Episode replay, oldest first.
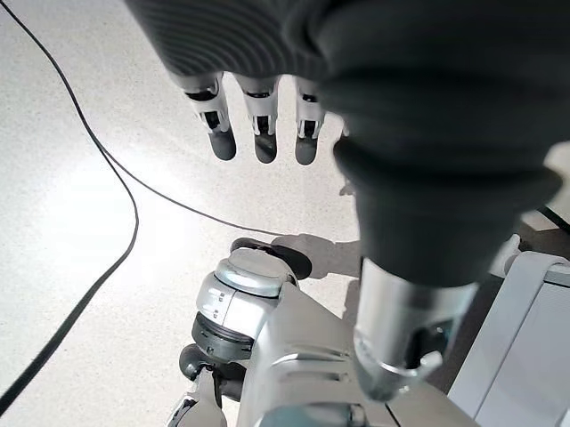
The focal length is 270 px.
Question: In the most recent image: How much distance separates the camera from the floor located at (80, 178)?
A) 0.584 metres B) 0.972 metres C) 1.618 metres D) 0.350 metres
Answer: A) 0.584 metres

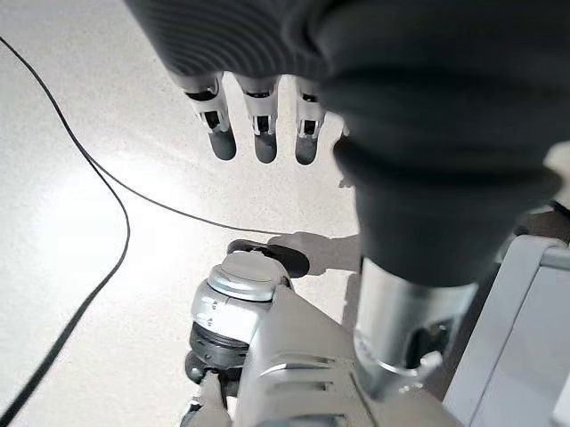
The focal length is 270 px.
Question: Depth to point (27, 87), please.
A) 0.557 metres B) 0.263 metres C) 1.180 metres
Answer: A) 0.557 metres

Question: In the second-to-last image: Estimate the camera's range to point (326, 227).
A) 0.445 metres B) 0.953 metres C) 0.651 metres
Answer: C) 0.651 metres

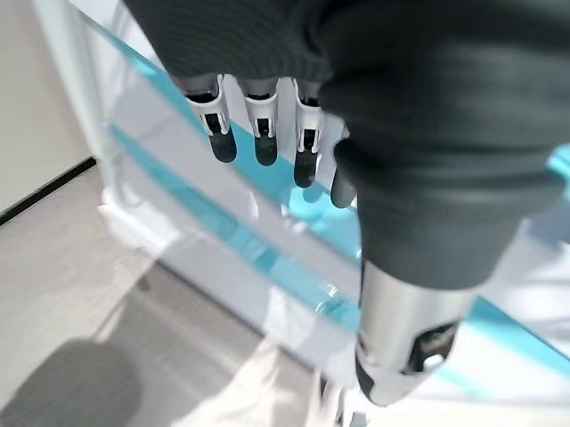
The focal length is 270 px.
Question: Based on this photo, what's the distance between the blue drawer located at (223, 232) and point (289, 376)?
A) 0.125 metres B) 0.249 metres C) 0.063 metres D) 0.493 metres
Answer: D) 0.493 metres

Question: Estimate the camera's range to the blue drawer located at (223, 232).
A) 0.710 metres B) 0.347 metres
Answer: B) 0.347 metres

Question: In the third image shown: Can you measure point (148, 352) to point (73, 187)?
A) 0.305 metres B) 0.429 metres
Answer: B) 0.429 metres

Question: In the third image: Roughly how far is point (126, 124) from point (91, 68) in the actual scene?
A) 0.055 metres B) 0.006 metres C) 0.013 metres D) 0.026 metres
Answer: A) 0.055 metres

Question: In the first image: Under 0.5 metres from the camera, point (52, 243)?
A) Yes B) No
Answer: B) No

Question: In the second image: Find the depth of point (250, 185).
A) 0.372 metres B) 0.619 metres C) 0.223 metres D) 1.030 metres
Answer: B) 0.619 metres

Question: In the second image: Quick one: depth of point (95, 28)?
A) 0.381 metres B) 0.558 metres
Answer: B) 0.558 metres

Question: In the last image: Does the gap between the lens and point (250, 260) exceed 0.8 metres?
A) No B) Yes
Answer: A) No

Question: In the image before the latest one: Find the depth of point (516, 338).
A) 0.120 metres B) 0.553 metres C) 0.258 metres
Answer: B) 0.553 metres

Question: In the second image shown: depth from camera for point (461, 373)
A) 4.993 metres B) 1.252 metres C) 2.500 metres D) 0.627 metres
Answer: D) 0.627 metres

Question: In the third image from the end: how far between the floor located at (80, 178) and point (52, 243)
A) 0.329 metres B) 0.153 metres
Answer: B) 0.153 metres

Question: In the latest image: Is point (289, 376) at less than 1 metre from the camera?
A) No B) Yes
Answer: B) Yes

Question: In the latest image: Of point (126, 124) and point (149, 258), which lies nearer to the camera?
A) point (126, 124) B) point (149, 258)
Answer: A) point (126, 124)

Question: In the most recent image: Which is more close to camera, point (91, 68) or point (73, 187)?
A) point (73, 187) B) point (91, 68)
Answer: B) point (91, 68)

